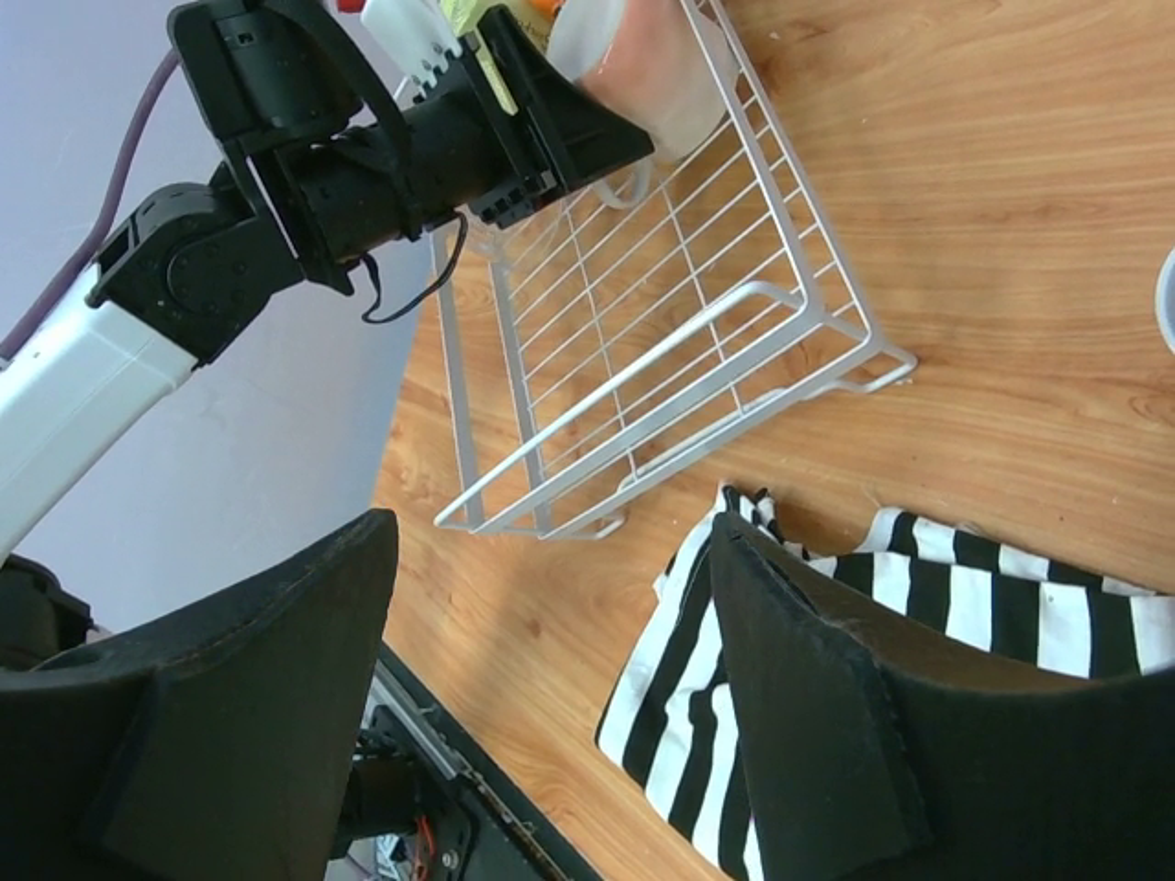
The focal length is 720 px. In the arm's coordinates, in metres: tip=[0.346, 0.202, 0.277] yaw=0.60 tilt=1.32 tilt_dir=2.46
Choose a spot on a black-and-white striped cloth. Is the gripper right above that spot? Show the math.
Black-and-white striped cloth: pixel (997, 597)
Where the gripper would land: (992, 603)
Offset right in the image: about 0.003 m
Offset up in the image: about 0.002 m
Image right, in the arm's axes = (cos(yaw), sin(yaw)) = (cos(0.60), sin(0.60)) = (0.825, 0.565)
Image up, in the arm's axes = (-sin(yaw), cos(yaw)) = (-0.565, 0.825)
Move = offset right * image right + offset up * image up = 0.003 * (0.825, 0.565) + 0.002 * (-0.565, 0.825) = (0.001, 0.003) m
Goal = tip + move = (0.346, 0.202) + (0.001, 0.003) = (0.347, 0.205) m
Distance to move = sqrt(0.001^2 + 0.003^2) = 0.003 m
Lined up (within 0.02 m)? 0.003 < 0.02, so yes
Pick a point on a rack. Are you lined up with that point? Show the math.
Rack: pixel (610, 298)
Where the gripper would land: (992, 603)
Offset right in the image: about -0.242 m
Offset up in the image: about 0.252 m
Image right, in the arm's axes = (cos(yaw), sin(yaw)) = (cos(0.60), sin(0.60)) = (0.825, 0.565)
Image up, in the arm's axes = (-sin(yaw), cos(yaw)) = (-0.565, 0.825)
Move = offset right * image right + offset up * image up = -0.242 * (0.825, 0.565) + 0.252 * (-0.565, 0.825) = (-0.342, 0.071) m
Goal = tip + move = (0.346, 0.202) + (-0.342, 0.071) = (0.004, 0.273) m
Distance to move = sqrt((-0.342)^2 + 0.071^2) = 0.349 m
Lined up (within 0.02 m)? 0.349 >= 0.02, so no
